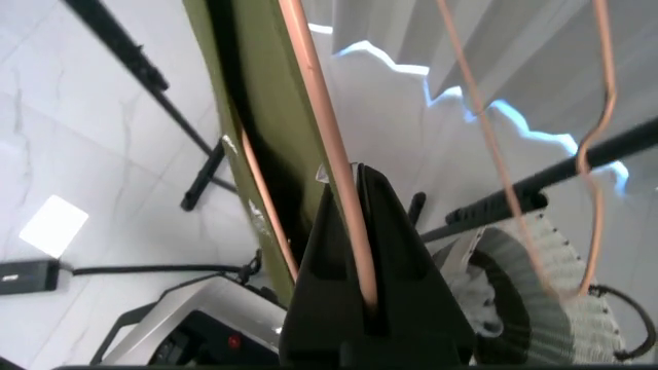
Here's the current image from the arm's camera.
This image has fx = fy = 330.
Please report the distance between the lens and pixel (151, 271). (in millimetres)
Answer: 1073 mm.
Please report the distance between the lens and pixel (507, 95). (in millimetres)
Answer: 1108 mm.
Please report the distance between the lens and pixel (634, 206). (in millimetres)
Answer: 1179 mm.
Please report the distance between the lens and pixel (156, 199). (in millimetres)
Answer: 1141 mm.
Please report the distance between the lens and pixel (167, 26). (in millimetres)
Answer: 1319 mm.
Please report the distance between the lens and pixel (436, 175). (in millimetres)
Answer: 1176 mm.
